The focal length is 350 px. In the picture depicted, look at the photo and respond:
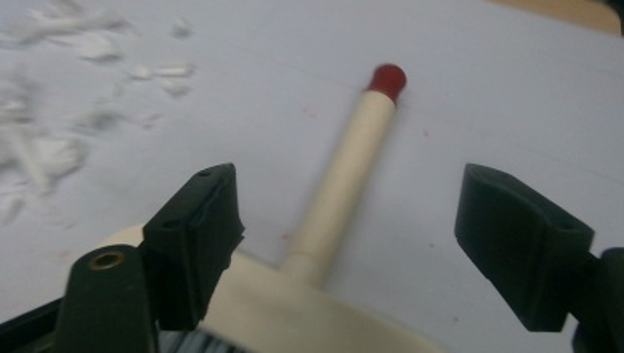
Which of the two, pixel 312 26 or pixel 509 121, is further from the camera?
pixel 312 26

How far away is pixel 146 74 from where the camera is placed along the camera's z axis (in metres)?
0.221

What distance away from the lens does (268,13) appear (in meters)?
0.262

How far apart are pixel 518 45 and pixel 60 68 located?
0.323 m

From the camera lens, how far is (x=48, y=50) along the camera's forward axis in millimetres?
226

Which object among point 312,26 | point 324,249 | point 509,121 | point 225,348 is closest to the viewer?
point 225,348

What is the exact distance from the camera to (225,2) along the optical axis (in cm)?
26.5

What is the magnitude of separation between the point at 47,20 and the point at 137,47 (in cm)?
6.8

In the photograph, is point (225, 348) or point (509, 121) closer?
point (225, 348)

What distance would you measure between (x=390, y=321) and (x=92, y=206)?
154mm

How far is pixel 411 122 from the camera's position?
8.56 inches

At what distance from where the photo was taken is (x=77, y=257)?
16.1 cm

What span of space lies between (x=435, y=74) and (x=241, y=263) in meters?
0.184

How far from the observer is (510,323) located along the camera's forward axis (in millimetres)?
160

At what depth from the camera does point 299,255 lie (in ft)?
0.538

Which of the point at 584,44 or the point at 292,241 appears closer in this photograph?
the point at 292,241

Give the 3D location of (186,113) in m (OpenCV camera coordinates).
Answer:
(-0.074, -0.038, 0.208)

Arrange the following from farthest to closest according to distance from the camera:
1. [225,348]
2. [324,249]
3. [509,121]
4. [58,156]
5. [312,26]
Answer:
1. [312,26]
2. [509,121]
3. [58,156]
4. [324,249]
5. [225,348]

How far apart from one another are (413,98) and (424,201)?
7.6cm

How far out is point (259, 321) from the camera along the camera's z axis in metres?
0.140

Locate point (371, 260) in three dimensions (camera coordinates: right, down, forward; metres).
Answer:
(0.029, 0.041, 0.170)

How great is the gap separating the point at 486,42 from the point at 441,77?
2.39 inches

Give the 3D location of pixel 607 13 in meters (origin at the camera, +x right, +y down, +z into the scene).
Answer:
(0.279, -0.154, 0.321)
